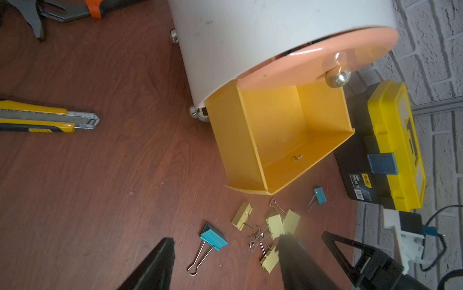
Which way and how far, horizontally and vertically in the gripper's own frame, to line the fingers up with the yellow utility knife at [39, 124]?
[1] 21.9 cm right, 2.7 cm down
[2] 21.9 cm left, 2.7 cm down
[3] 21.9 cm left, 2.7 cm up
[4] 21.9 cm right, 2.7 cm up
3

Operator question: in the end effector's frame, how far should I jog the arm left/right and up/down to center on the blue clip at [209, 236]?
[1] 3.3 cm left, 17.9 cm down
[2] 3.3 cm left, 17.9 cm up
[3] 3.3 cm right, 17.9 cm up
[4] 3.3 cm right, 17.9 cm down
1

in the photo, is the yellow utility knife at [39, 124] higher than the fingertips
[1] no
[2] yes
2

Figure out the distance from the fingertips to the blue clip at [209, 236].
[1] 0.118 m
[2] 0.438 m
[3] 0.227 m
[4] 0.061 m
3

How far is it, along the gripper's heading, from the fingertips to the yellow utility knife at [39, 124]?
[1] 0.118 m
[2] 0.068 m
1

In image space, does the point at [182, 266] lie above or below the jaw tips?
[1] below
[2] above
1

